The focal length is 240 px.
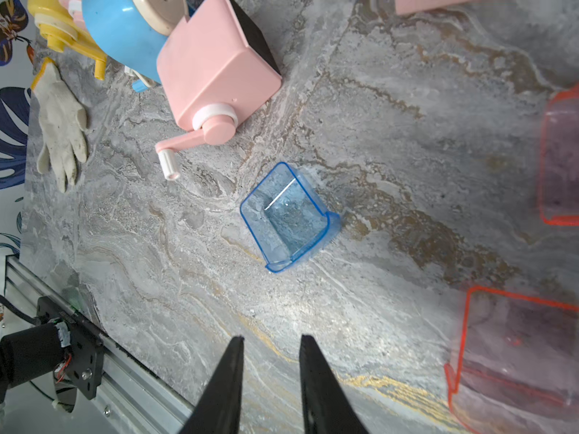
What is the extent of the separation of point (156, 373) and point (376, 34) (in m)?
0.357

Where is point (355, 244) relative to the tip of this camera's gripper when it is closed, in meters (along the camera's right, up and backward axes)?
(0.050, 0.032, -0.073)

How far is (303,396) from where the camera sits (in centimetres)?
9.0

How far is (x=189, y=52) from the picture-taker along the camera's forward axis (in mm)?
165

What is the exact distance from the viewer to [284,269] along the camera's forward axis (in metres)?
0.191

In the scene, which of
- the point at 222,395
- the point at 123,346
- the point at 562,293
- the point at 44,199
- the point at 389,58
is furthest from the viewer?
the point at 44,199

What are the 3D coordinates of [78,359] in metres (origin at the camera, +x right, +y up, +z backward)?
(-0.286, -0.180, -0.315)

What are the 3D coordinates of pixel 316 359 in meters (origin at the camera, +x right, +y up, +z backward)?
(0.008, -0.043, -0.080)

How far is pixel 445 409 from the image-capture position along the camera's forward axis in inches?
5.80

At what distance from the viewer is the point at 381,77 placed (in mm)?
161

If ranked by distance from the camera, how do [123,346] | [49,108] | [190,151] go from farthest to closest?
1. [49,108]
2. [123,346]
3. [190,151]

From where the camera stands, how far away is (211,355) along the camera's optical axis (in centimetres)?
22.7

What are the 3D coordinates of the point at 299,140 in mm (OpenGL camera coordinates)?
(7, 56, -188)

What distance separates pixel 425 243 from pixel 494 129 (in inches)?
2.63

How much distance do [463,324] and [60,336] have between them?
18.15 inches

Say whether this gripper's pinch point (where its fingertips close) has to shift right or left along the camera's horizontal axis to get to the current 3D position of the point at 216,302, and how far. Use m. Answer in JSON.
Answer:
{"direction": "left", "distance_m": 0.063}

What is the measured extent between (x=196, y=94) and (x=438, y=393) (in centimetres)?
23.1

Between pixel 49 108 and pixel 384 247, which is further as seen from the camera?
pixel 49 108

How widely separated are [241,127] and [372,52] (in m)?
0.113

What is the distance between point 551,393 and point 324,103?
0.639 feet

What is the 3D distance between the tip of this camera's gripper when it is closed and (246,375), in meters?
0.140

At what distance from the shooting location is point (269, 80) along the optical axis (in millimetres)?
180

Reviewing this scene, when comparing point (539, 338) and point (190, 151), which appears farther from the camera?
point (190, 151)

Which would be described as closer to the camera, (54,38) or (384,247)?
(384,247)

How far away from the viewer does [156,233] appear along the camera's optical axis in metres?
0.263

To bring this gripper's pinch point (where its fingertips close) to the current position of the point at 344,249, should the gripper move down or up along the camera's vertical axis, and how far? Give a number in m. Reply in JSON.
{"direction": "up", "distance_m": 0.028}

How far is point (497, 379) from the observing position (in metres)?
0.137
